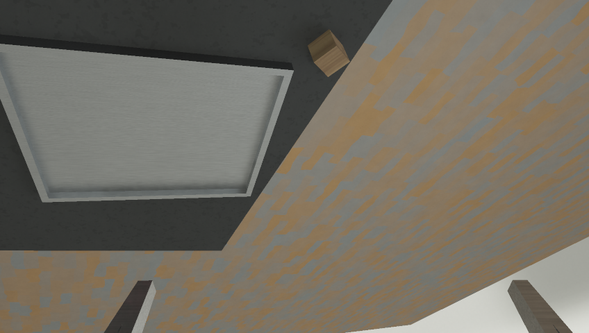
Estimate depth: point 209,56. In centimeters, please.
It's roughly 34.8cm from the lens.

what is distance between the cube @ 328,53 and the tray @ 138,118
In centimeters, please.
I get 20.1cm.

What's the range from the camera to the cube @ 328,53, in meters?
Close to 0.346m.

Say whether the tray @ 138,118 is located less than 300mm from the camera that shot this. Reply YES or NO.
NO

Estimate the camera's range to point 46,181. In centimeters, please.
43.6cm.

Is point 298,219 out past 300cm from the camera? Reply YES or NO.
NO

